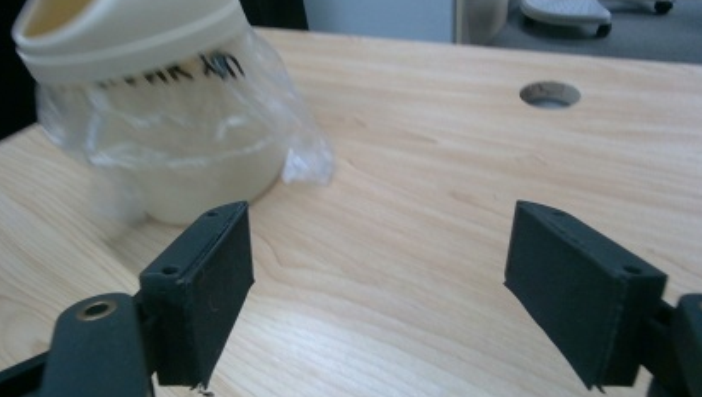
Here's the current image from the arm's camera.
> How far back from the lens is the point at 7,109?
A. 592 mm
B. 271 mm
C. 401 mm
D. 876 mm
D.
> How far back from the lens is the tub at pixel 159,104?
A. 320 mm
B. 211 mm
B.
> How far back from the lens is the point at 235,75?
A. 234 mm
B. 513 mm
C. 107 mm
A.
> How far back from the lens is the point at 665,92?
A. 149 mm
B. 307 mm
B.
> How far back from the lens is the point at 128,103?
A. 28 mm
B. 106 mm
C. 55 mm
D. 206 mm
D.
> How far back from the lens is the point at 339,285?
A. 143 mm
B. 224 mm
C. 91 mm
B.
